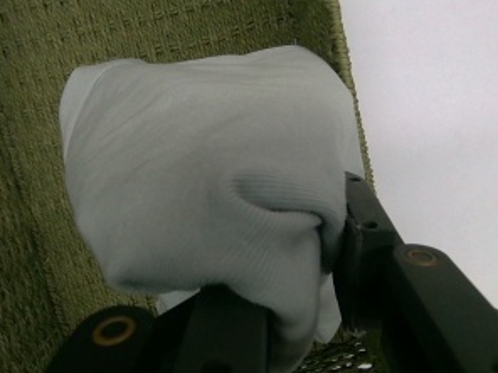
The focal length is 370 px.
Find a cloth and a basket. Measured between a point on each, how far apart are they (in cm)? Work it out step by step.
Cloth: pixel (211, 141), depth: about 7.7 cm
Basket: pixel (10, 286), depth: about 25.5 cm
Difference across the image: about 19.0 cm
Depth difference = 25.5 - 7.7 = 17.8 cm
Straight-line distance = sqrt(difference across the image^2 + depth difference^2) = sqrt(19.0^2 + 17.8^2) = 26.0 cm
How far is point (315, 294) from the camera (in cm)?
7.6
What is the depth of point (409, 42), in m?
0.315
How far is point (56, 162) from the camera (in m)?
0.293
